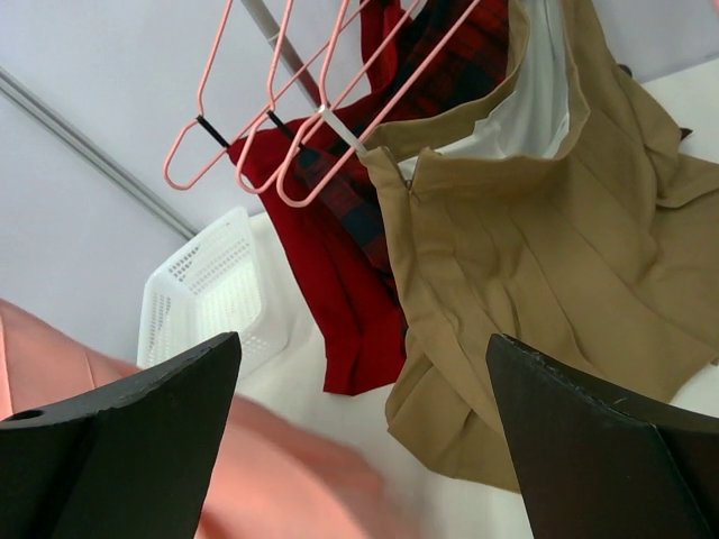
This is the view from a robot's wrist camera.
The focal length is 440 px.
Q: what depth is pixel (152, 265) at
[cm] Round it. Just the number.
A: 103
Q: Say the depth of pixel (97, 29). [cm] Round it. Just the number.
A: 70
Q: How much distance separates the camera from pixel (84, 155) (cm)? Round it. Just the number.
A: 92
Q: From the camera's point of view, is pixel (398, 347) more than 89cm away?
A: No.
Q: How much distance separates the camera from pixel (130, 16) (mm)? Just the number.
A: 675
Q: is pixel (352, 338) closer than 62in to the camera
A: Yes.
